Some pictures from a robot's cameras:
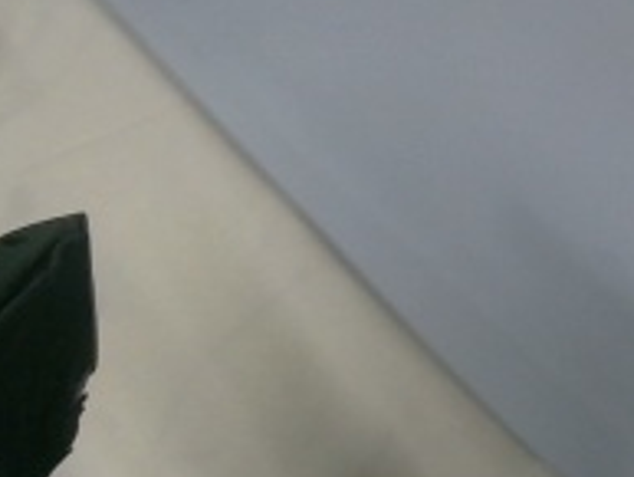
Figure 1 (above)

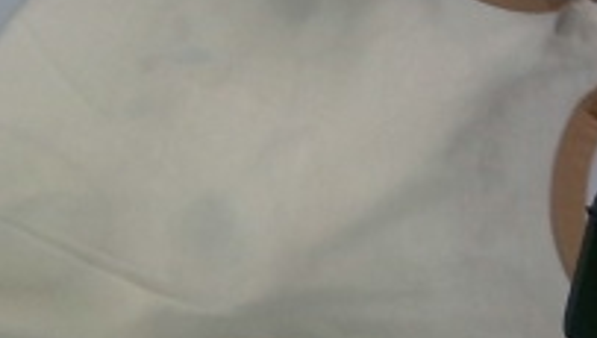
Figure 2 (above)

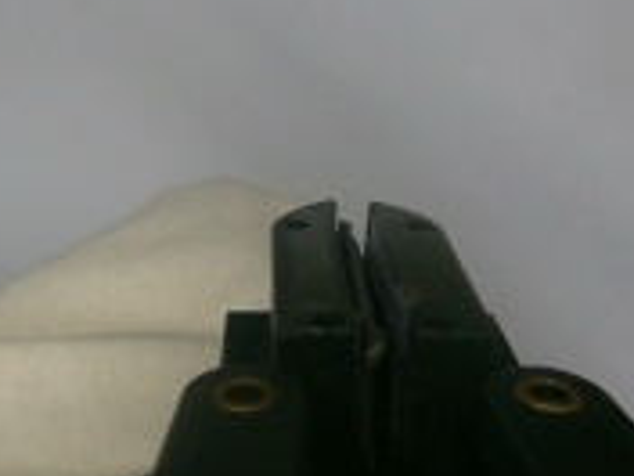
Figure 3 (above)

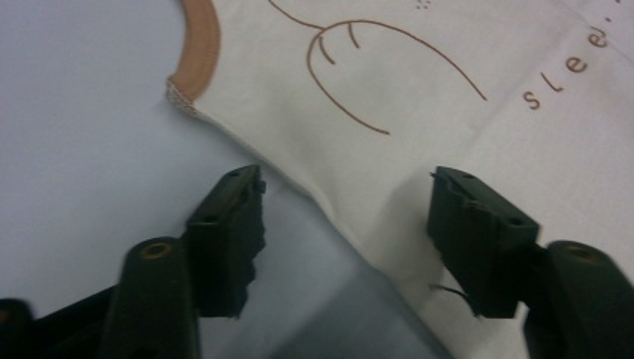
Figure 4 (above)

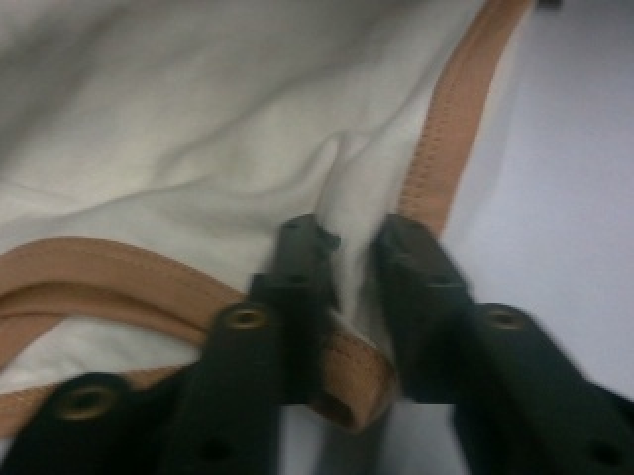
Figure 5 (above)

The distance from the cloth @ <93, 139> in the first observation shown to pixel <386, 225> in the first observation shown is 4 inches.
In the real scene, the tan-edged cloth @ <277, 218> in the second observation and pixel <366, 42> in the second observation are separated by 4 inches, point to point.
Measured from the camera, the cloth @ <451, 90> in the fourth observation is 5 inches away.
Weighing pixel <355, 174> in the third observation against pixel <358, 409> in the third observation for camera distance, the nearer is pixel <358, 409> in the third observation.
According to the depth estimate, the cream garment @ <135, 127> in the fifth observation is 5 inches from the camera.
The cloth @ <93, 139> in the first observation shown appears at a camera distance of 9 inches.
